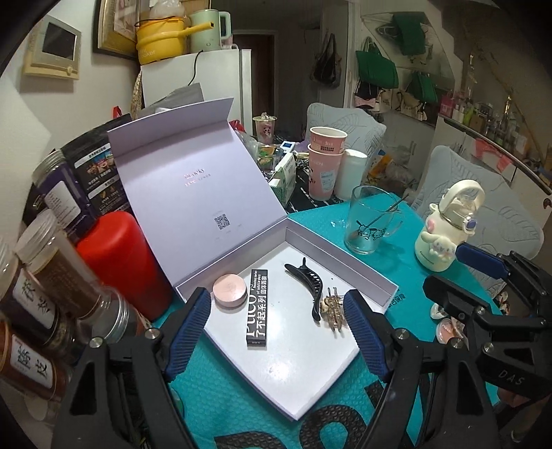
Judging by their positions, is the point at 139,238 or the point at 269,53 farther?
the point at 269,53

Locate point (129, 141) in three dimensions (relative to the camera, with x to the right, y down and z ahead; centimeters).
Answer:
(-21.9, -13.9, 24.1)

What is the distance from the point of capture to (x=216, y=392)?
20.2cm

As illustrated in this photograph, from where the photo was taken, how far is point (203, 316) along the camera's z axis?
99 mm

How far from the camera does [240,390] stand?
206 millimetres

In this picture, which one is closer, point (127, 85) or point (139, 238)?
point (139, 238)

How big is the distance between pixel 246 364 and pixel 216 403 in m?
0.068

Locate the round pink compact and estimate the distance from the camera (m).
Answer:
(230, 294), 0.290 m

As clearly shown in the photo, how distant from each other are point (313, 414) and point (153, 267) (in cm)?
27.9

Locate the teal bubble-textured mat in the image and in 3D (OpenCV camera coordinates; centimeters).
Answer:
(242,397), at (-4.0, 20.0, 19.9)

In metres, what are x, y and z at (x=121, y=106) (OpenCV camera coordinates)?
(-0.622, -0.514, 0.568)

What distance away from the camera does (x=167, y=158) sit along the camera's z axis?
0.941 feet

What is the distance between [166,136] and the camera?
11.48 inches

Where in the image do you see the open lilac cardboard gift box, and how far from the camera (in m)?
(366, 276), 0.295 m

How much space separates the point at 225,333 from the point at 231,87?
97.2 centimetres

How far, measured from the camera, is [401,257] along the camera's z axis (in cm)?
37.4

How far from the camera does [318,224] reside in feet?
1.435

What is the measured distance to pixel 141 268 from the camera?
22.8cm

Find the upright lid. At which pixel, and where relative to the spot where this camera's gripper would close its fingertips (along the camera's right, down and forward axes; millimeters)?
(186,173), offset (-136, -128, 167)

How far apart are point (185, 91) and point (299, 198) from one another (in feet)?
1.366

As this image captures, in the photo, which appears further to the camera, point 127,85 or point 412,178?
point 412,178

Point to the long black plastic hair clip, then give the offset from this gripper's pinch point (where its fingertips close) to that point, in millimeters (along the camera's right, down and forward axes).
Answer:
(309, 285), offset (53, 45, 188)
